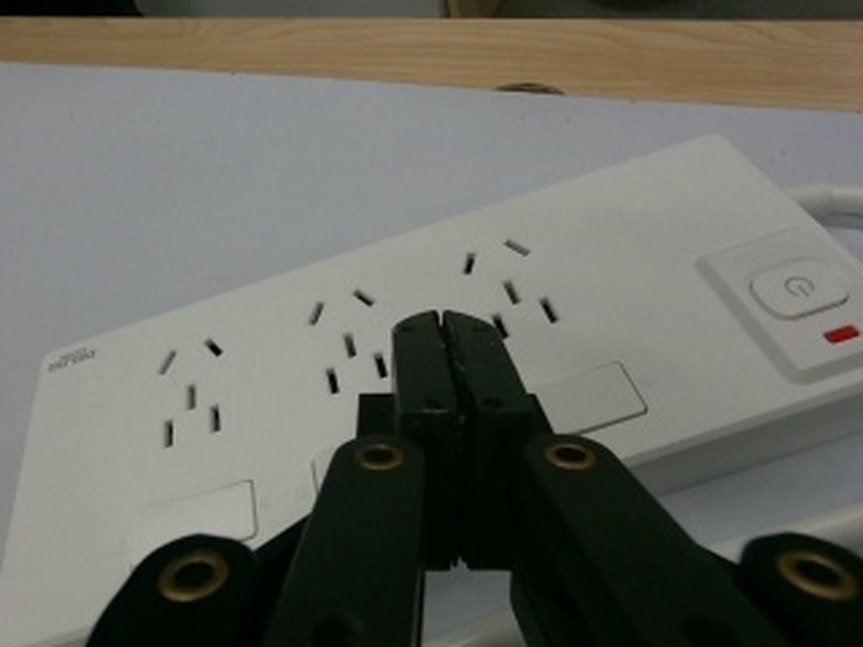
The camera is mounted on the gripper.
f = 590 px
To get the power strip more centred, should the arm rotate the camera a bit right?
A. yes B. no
A
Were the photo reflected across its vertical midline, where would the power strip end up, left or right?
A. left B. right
A
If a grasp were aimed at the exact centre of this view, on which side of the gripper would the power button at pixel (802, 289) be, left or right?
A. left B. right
B
